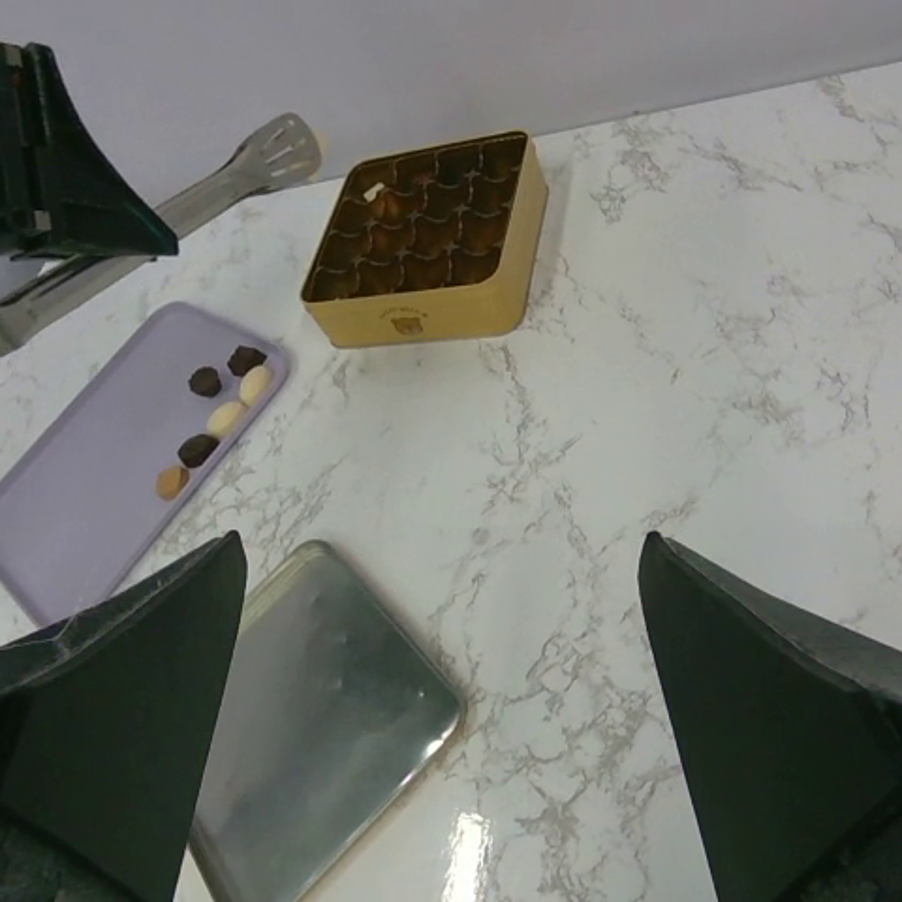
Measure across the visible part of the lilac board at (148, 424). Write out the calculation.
Actual size: about 30.9 cm
Edges: (10, 591), (231, 325)
Size in pixels = sqrt((231 - 10)^2 + (591 - 325)^2) = 346 px
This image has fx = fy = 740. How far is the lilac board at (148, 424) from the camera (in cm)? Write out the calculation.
Distance = focal length * actual size / size in pixels = 740 * 30.9 / 346 = 66.1 cm
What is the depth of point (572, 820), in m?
0.387
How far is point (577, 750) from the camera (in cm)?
40.4
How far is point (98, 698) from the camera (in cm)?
8.8
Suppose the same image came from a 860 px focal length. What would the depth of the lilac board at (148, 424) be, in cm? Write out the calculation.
Distance = focal length * actual size / size in pixels = 860 * 30.9 / 346 = 76.8 cm
